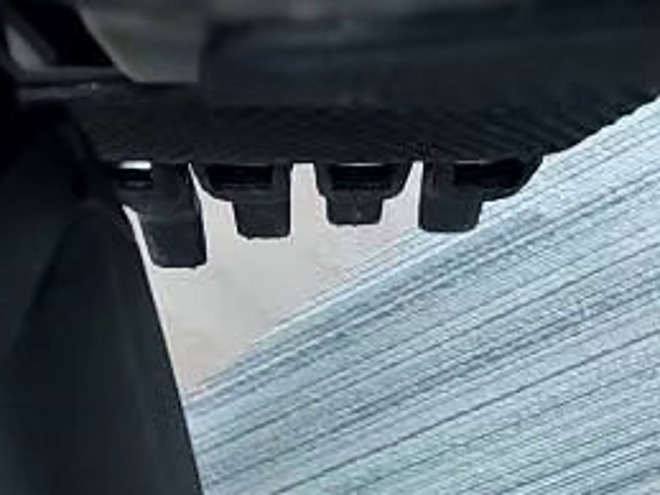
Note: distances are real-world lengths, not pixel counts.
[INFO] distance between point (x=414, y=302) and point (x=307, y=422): 5.4 inches
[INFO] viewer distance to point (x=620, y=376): 22.6 inches
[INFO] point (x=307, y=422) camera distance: 25.4 inches
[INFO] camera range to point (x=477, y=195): 4.5 inches
